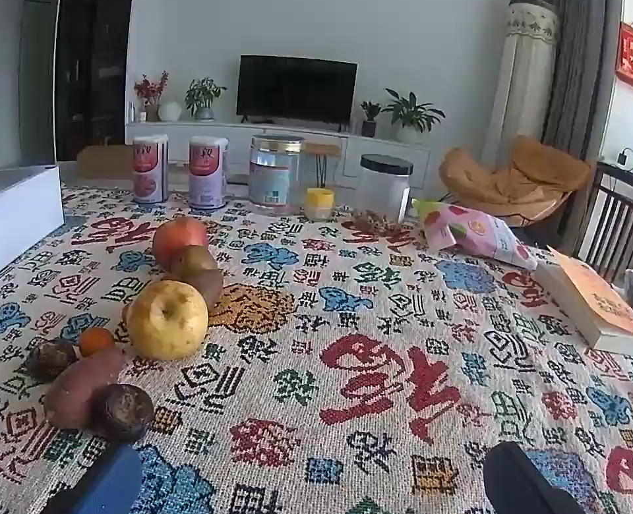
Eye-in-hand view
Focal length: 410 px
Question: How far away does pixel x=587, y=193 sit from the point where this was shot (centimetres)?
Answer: About 204.1 centimetres

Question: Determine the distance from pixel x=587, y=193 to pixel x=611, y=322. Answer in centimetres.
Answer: About 212.4 centimetres

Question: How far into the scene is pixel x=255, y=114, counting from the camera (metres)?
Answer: About 2.956 metres

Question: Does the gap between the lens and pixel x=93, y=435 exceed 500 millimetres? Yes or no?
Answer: No

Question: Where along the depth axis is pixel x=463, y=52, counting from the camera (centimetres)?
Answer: About 261.8 centimetres

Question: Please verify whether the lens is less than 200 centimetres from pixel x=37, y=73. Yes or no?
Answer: No

